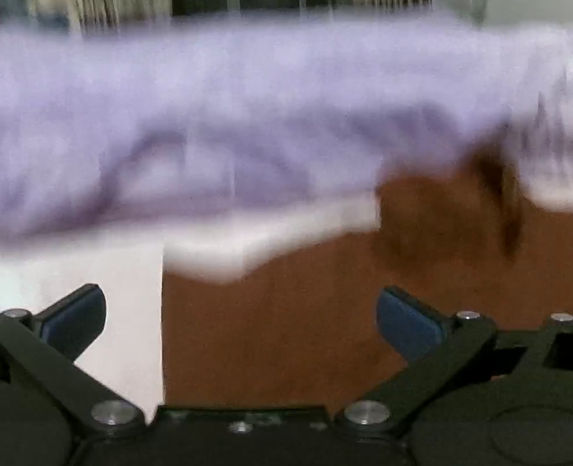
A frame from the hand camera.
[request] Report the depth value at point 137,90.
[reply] 547 mm.
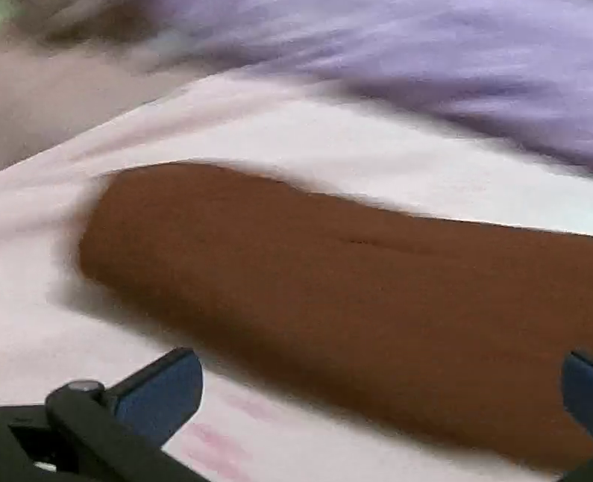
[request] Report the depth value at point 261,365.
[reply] 256 mm.
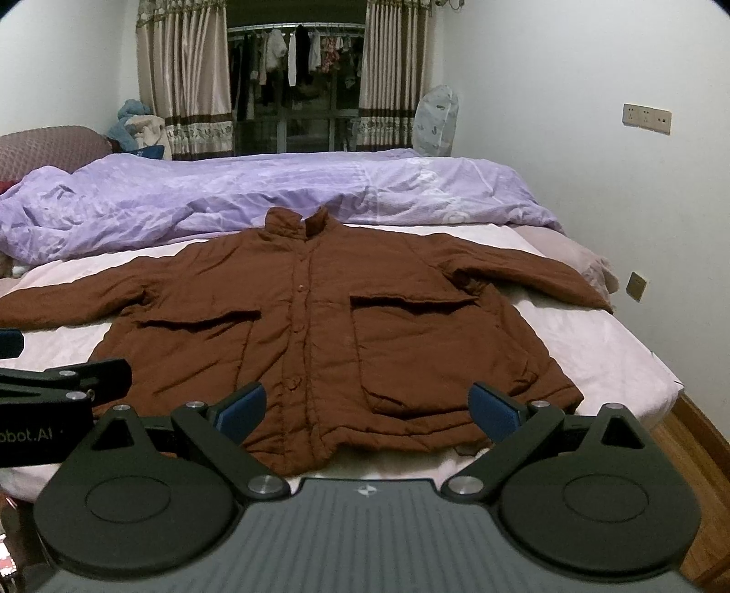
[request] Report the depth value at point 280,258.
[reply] 584 mm.
